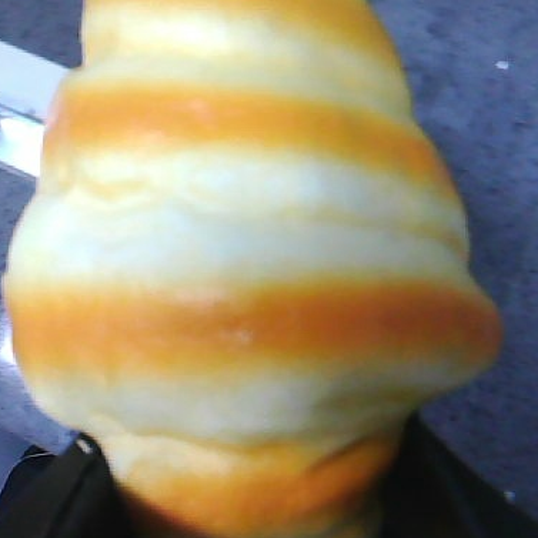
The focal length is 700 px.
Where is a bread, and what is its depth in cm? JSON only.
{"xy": [239, 287], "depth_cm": 7.6}
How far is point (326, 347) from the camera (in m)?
0.078
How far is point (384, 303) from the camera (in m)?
0.082
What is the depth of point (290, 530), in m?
0.086
